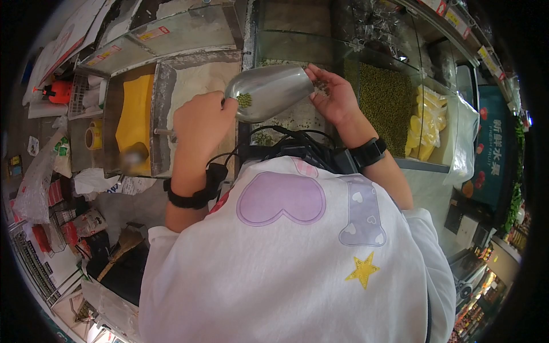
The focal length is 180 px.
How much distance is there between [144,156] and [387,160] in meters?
0.692

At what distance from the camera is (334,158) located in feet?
0.864

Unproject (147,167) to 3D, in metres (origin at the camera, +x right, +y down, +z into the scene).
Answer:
(-0.421, -0.017, 0.514)

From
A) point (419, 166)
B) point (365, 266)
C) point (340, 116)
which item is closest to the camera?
point (365, 266)

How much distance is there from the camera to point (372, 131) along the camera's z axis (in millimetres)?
252

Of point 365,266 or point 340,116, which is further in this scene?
point 340,116

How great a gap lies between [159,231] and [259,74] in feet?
1.044

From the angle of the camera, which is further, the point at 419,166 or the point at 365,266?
the point at 419,166

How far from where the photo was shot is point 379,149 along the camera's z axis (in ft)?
0.785

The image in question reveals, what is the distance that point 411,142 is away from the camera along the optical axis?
51.8 centimetres

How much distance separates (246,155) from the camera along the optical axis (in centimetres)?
45.1

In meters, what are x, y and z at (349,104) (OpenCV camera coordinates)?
(0.138, -0.115, 0.257)

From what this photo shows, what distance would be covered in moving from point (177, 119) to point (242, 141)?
0.762 feet

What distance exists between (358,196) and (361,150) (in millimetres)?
127

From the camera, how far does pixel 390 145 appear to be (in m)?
0.515

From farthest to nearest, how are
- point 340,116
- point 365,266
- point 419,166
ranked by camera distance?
1. point 419,166
2. point 340,116
3. point 365,266

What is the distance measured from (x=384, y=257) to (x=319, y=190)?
0.095 meters

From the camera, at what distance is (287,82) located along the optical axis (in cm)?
27.5

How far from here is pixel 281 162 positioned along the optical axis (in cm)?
22.0

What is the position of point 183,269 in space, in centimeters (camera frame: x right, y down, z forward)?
(-7.9, 9.2, 13.4)

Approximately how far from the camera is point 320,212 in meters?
0.153

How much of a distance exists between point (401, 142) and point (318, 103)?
0.444m
